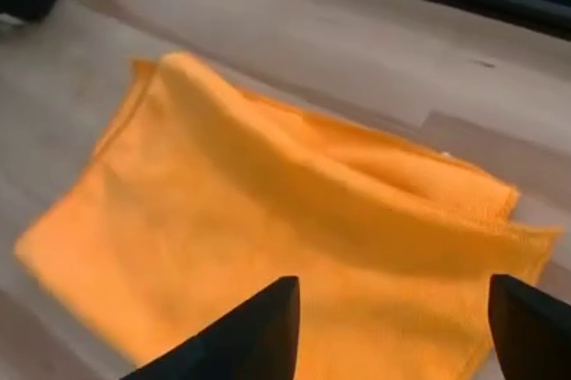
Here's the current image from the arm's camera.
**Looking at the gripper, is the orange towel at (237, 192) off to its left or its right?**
Left

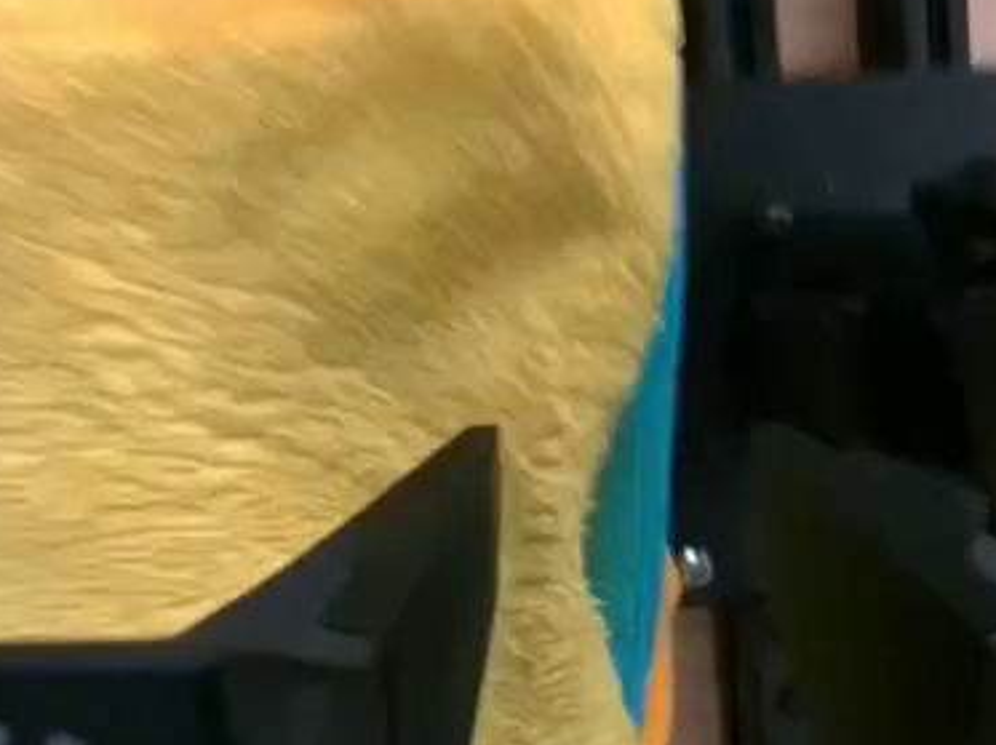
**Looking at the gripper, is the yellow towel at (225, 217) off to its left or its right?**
Left

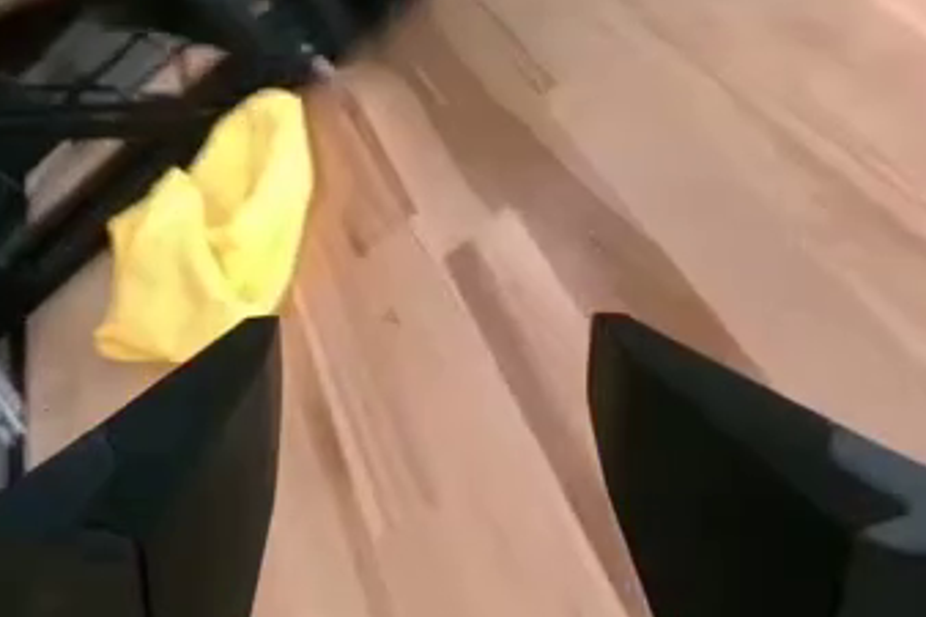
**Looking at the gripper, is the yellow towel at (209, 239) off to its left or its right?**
Left

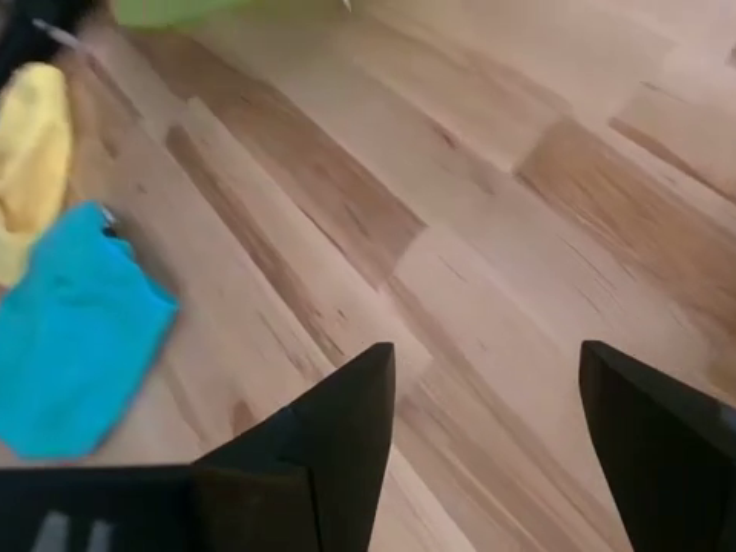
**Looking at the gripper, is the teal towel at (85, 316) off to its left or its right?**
Left

